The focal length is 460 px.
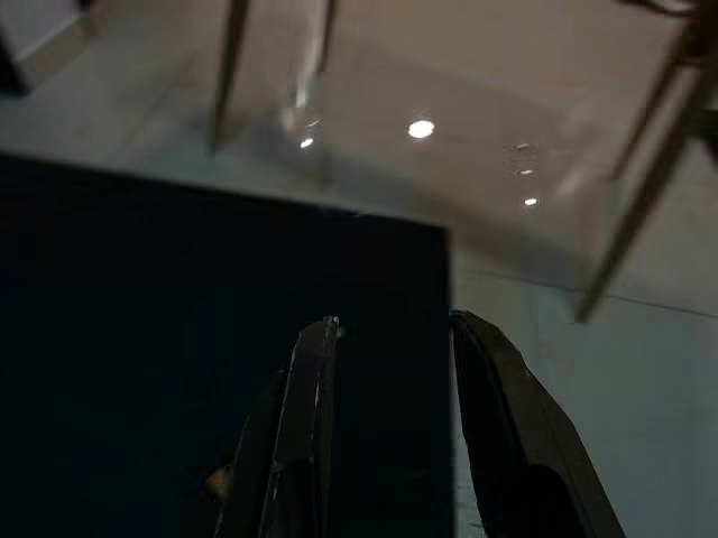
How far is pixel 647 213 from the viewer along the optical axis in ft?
2.75

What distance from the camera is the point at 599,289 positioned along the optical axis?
94.1cm

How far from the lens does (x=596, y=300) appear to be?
958mm

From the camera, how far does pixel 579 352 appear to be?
949 mm

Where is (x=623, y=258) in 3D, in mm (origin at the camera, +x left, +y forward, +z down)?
(-518, 891, -11)

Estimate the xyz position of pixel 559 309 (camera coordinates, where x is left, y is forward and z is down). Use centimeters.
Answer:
(-44.4, 100.9, 10.3)

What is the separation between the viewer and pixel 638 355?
963 mm

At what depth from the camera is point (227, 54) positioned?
0.98 meters

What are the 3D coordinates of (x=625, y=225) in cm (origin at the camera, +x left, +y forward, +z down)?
(-50.9, 86.7, -7.3)

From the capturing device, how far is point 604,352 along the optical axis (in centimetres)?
95.7

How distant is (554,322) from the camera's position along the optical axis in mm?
989

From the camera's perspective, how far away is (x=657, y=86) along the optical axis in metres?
1.12
